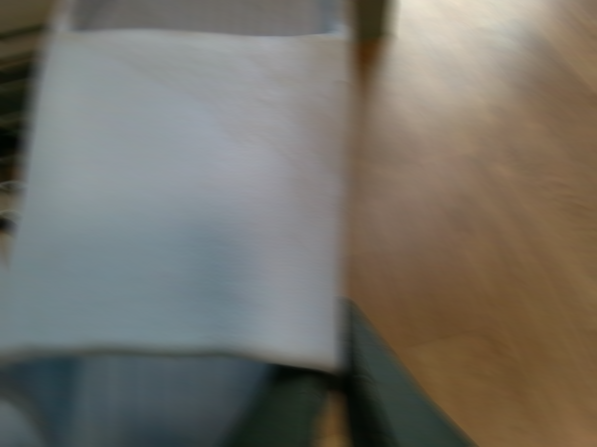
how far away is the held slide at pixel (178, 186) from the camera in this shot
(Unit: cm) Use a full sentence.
In this image, the depth of the held slide at pixel (178, 186) is roughly 7.2 cm.
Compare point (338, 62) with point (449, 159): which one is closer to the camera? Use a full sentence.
Between point (338, 62) and point (449, 159), the one that comes first in depth is point (338, 62).
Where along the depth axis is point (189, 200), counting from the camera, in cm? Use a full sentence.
From where the picture was taken, point (189, 200) is about 7.1 cm away.
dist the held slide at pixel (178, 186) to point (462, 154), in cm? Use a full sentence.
The actual distance between the held slide at pixel (178, 186) and point (462, 154) is close to 58.5 cm.
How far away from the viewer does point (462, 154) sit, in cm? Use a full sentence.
The camera depth at point (462, 154) is 57.5 cm.
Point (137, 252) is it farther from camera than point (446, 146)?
no
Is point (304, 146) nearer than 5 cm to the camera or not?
no
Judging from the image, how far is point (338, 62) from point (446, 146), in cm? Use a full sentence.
The distance of point (338, 62) from point (446, 146) is about 54.7 cm.
